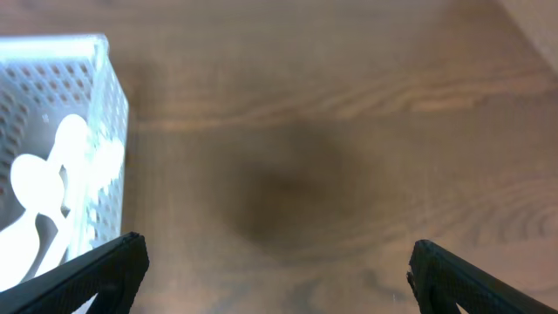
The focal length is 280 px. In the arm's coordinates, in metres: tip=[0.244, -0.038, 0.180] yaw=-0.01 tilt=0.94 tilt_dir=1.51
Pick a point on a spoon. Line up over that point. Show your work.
Spoon: at (36, 180)
Where the gripper would land: (262, 294)
Error right in the picture: about -0.228 m
Error up in the picture: about 0.098 m
Picture right, in the arm's axes = (cos(yaw), sin(yaw)) = (cos(-0.01), sin(-0.01)) = (1.000, -0.010)
Picture up, in the arm's axes = (-sin(yaw), cos(yaw)) = (0.010, 1.000)
Move = error right * picture right + error up * picture up = -0.228 * (1.000, -0.010) + 0.098 * (0.010, 1.000) = (-0.227, 0.100) m
Goal = tip + move = (0.244, -0.038) + (-0.227, 0.100) = (0.017, 0.062) m
Length of the move = sqrt((-0.227)^2 + 0.100^2) = 0.248 m
Lined up before the move (within 0.02 m)? 0.248 >= 0.02, so no
